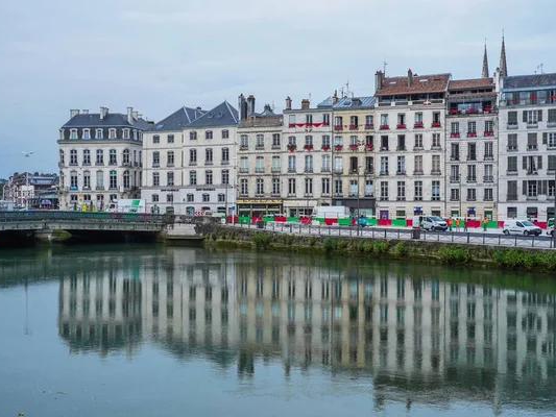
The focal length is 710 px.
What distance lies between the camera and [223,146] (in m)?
69.9

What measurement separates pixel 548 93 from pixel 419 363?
44057 millimetres

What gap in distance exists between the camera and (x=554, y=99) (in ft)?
188

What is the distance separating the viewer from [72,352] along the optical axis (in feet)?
70.2

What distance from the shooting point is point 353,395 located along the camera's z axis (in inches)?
672

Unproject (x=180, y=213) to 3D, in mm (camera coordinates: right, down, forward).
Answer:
(-9891, 478, 71805)

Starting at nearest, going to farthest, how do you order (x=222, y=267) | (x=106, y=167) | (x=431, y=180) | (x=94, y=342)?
(x=94, y=342), (x=222, y=267), (x=431, y=180), (x=106, y=167)

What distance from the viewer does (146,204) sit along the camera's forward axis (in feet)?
242

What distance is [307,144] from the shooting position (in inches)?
2585

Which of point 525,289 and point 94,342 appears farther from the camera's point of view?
point 525,289

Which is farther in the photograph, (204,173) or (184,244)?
(204,173)

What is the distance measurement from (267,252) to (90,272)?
575 inches

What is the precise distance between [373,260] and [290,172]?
927 inches

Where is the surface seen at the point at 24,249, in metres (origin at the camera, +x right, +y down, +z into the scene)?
(-19.65, 3.19, 54.45)

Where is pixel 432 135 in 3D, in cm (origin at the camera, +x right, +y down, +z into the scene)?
(1353, -645, 6204)

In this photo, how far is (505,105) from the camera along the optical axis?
5896 centimetres

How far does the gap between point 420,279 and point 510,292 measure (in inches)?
193

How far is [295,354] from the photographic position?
2096 centimetres

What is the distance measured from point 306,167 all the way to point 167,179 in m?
15.8

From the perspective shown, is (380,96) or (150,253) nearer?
(150,253)

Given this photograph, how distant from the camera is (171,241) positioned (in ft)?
200

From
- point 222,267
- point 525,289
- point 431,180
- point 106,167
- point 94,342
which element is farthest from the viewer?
point 106,167

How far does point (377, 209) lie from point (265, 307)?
36160 millimetres
